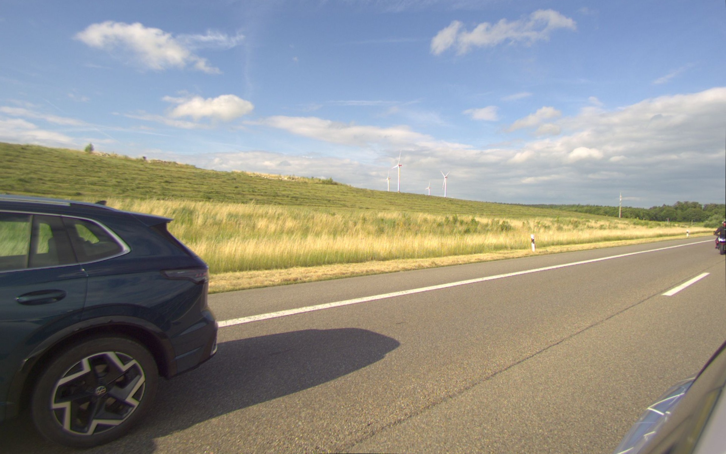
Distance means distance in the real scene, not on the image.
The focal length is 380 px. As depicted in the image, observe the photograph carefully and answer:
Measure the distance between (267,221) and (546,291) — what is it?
75.7ft

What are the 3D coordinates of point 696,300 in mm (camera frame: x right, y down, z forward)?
(6538, 1453, 7256)

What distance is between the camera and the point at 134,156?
68.2m

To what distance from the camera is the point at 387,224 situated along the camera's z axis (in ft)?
121

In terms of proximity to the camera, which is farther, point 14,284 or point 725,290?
point 725,290

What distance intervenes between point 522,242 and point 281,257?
18.0 meters

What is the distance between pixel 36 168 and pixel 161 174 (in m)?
13.4

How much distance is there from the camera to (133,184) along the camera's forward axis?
125 ft

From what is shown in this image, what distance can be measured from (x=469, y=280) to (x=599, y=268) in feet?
18.8

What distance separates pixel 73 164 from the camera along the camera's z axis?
47.4 meters

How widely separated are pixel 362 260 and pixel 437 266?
11.2 feet

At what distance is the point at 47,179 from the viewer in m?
33.4

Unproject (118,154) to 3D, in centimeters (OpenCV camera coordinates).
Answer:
(-4454, -1229, 6984)

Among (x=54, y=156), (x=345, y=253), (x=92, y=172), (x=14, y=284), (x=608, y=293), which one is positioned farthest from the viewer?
(x=54, y=156)

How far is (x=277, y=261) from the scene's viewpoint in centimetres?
1332

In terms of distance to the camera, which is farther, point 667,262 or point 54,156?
point 54,156

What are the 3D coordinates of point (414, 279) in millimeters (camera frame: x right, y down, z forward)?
(1544, 1499, 10363)

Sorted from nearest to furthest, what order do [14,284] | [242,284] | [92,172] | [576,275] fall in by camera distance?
[14,284] → [242,284] → [576,275] → [92,172]

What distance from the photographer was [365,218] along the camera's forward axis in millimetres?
34085

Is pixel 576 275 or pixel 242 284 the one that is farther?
pixel 576 275

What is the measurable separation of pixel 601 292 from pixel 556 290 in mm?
900

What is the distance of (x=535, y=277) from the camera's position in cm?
1037

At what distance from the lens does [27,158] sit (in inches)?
1750
